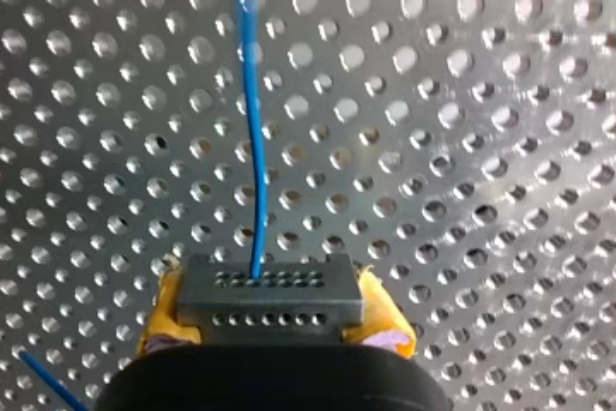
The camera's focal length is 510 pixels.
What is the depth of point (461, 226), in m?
0.219
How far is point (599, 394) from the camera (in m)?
0.239
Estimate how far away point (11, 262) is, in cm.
25.8
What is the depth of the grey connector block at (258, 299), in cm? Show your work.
Physical span ~ 4.1 cm
Opposite edges: (178, 299), (360, 299)
Apparent span = 360 - 178 = 182 px
Distance = focal length * physical span / apparent span = 510 * 4.1 / 182 = 11.5 cm
